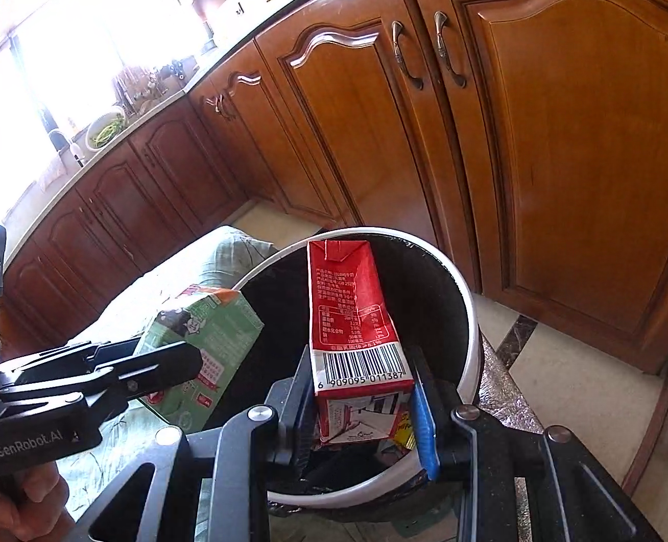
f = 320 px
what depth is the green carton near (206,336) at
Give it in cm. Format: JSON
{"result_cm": 15.7}

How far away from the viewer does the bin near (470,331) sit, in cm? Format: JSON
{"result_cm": 14.8}

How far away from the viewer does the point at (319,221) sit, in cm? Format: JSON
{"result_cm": 113.2}

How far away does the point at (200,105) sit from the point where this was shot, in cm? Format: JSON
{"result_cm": 121.7}

